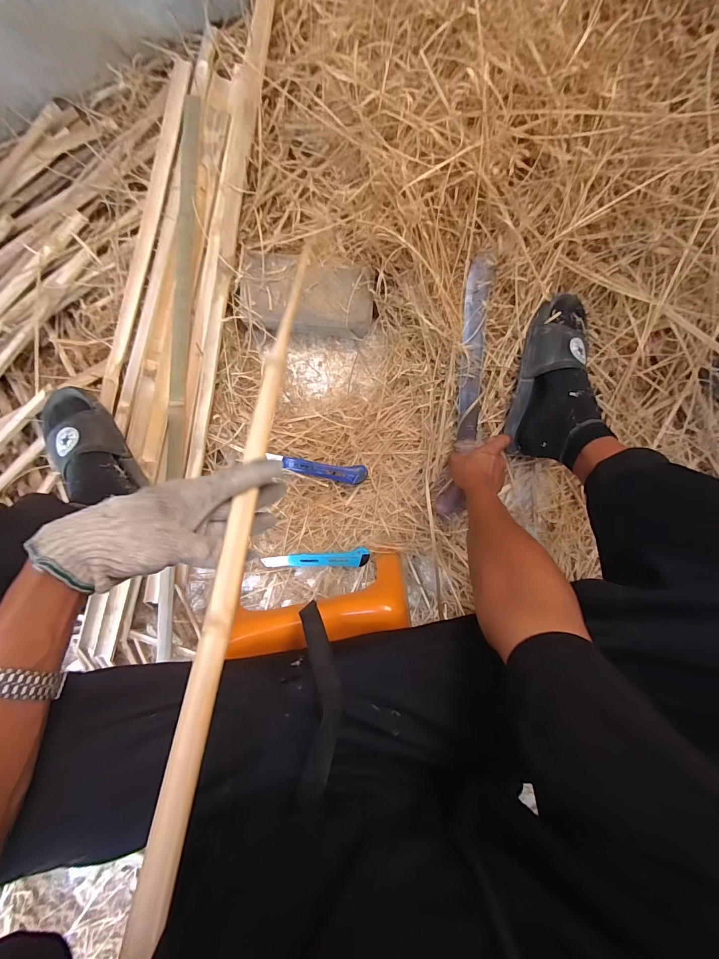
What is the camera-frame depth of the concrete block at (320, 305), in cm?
62.5
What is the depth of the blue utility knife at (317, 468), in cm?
65.2
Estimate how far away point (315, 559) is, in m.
0.676
